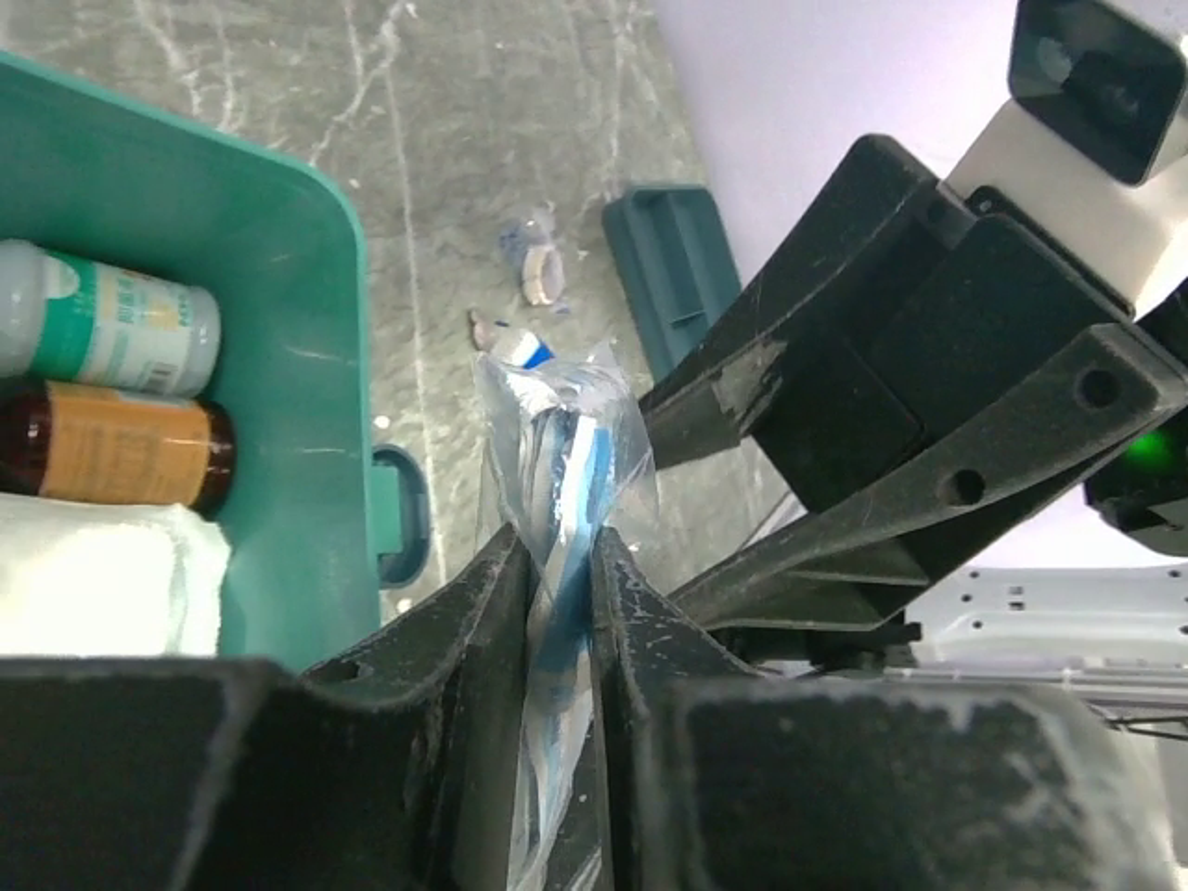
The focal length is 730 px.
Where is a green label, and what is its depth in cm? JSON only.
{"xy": [71, 279], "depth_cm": 23.6}
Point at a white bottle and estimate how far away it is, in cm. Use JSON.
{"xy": [80, 320], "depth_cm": 23.6}
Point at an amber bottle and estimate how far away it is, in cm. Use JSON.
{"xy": [77, 444], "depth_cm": 22.9}
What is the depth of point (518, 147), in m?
0.502
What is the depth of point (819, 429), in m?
0.212
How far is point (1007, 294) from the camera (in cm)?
16.8
